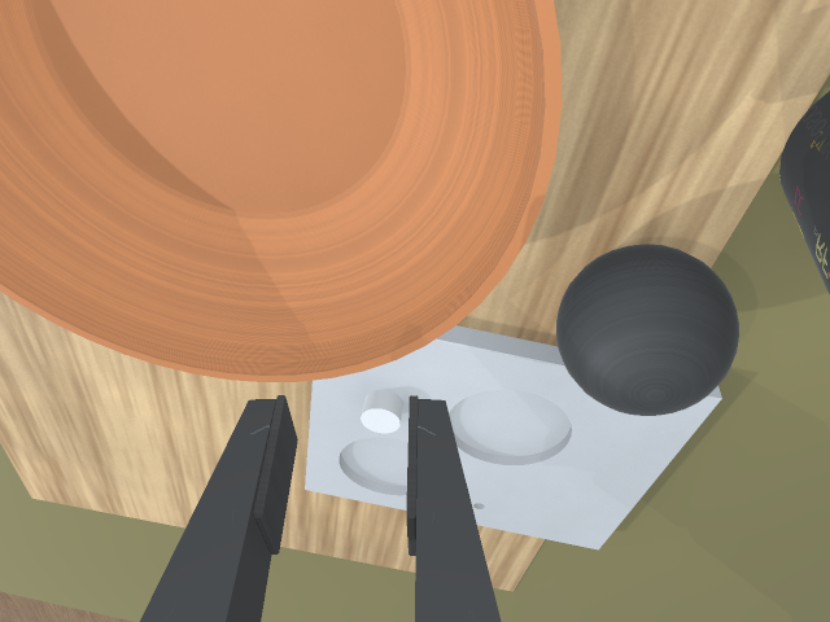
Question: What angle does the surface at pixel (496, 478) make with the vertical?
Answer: 90 degrees

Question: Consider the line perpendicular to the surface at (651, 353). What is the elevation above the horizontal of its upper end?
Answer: 58 degrees

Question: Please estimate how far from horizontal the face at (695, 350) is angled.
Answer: 36 degrees

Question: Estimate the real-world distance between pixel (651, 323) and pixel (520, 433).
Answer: 9.8 cm

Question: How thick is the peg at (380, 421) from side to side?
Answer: 1.4 cm

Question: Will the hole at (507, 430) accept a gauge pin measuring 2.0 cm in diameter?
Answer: yes

